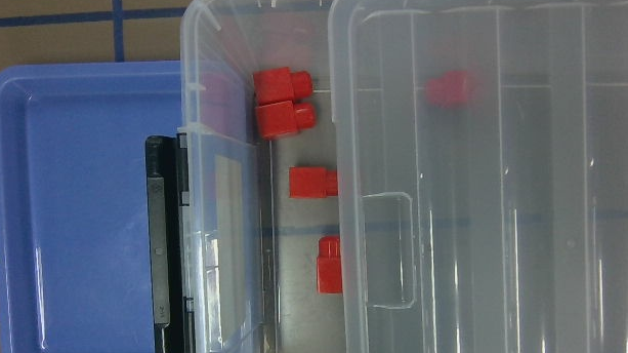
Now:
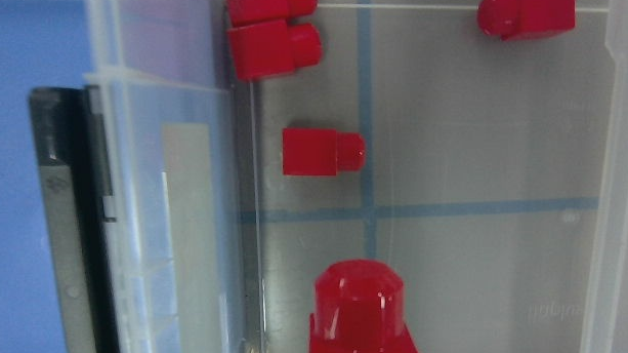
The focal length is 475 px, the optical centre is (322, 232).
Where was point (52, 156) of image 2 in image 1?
[155, 173]
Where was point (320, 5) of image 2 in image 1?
[316, 91]
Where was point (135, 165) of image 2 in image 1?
[201, 174]
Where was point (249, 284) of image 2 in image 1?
[266, 281]
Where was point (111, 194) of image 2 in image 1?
[187, 190]
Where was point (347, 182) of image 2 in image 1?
[336, 207]
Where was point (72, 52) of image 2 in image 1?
[155, 123]
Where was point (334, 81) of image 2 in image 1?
[326, 139]
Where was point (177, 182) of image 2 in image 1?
[222, 191]
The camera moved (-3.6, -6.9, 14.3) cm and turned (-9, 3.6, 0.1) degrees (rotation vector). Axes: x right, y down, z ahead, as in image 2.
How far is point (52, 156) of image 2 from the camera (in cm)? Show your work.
Same point in image 1: (155, 173)
Lens distortion: small
With the camera's turn undone = (155, 173) rotated by (9, -3.6, -0.1) degrees = (114, 93)
Disparity in y = 93 - 156 = -63 px
Pixels from centre = 93 - 232 = -139 px
Depth = (focal length × move down - pixels from centre × move ahead) / disparity = (475 × (-6.9) - (-139) × 14.3) / (-63) = (-3277.5 - (-1987.7)) / (-63) = -1289.8 / (-63) = 20.5 cm
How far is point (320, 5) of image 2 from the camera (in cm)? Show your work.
Same point in image 1: (316, 91)
Lens distortion: small
With the camera's turn undone = (316, 91) rotated by (9, -3.6, -0.1) degrees = (284, 5)
Disparity in x = 284 - 320 = -36 px
Pixels from centre = 284 - 322 = -38 px
Depth = (focal length × move right - pixels from centre × move ahead) / disparity = (475 × (-3.6) - (-38) × 14.3) / (-36) = (-1710 - (-543.4)) / (-36) = -1166.6 / (-36) = 32.4 cm
